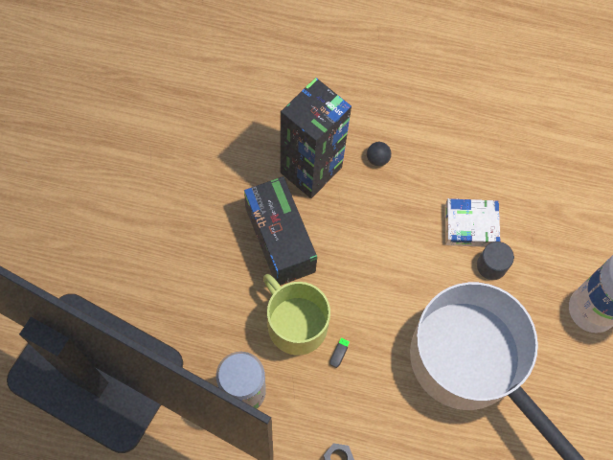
The ball at pixel (378, 153) vs the monitor at pixel (84, 352): is the first one farther from the camera? (yes/no)
Answer: yes
At what distance from the camera does the can at pixel (242, 378) appear?
Answer: Approximately 4 ft.
Looking at this photo, what's the depth of the spot at (334, 155)?
Answer: Close to 5 ft.
Estimate the camera's range to the spot at (269, 412).
Answer: Approximately 4 ft.
What's the camera's distance to the spot at (484, 243)?
Answer: Roughly 5 ft.
Distance of the ball at pixel (378, 153) relative to the monitor at pixel (84, 352)?
Answer: I get 2 ft.
